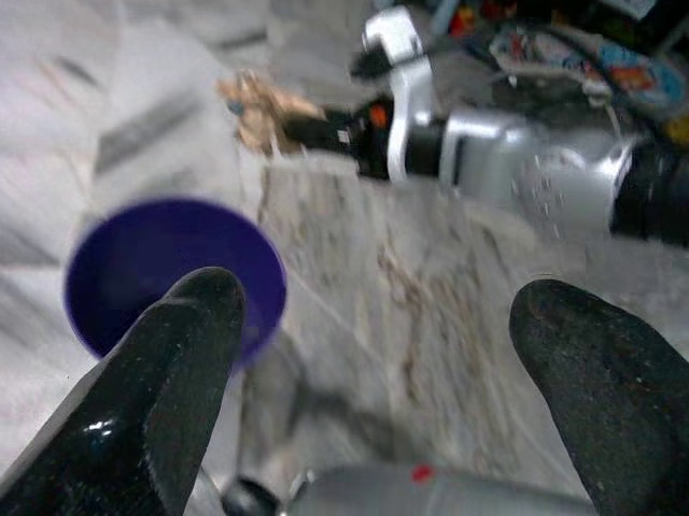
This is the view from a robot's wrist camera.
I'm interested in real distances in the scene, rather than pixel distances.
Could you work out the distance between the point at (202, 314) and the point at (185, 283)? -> 15 mm
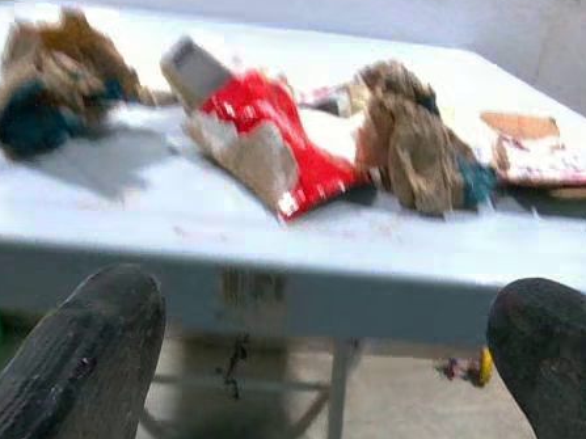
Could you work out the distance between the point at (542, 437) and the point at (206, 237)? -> 199 mm
